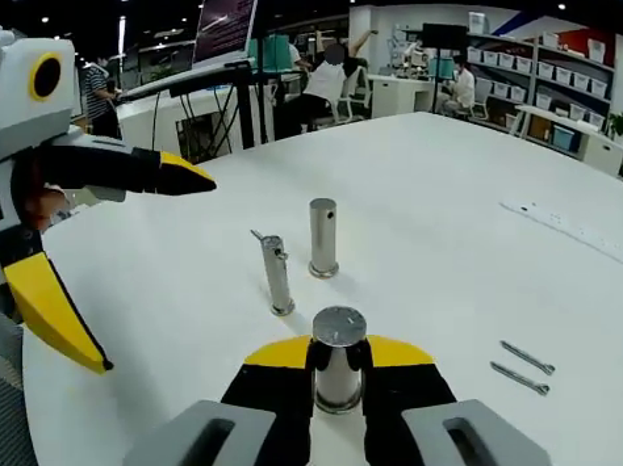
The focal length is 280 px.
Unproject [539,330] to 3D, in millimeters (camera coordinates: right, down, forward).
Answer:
(178, 81, 155)

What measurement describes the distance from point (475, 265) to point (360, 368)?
18.6cm

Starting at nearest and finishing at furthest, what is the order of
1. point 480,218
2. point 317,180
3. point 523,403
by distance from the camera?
point 523,403, point 480,218, point 317,180

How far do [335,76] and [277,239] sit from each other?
2.421m

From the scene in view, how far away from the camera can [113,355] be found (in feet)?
0.502

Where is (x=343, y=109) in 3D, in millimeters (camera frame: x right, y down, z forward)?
(289, -1125, 2360)

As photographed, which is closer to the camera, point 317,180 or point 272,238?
point 272,238

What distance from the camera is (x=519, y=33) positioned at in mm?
2876

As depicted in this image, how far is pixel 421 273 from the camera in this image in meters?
0.225

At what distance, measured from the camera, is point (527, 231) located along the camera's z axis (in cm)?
26.6

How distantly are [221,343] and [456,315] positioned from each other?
0.559 feet

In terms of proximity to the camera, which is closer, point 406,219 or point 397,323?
point 397,323

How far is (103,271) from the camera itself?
0.747 feet

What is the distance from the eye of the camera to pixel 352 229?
0.934 feet

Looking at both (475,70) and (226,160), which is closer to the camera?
(226,160)

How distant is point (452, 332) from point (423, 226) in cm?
14.0

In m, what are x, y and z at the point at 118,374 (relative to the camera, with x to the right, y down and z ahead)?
(-0.134, 0.101, 0.141)

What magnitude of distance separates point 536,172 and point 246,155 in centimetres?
59.7

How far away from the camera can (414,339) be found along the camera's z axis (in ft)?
0.562

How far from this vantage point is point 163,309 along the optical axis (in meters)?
0.196

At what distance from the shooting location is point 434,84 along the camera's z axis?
3157mm

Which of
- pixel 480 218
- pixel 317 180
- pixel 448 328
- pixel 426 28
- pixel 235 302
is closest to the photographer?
pixel 448 328

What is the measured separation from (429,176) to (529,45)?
5051 mm
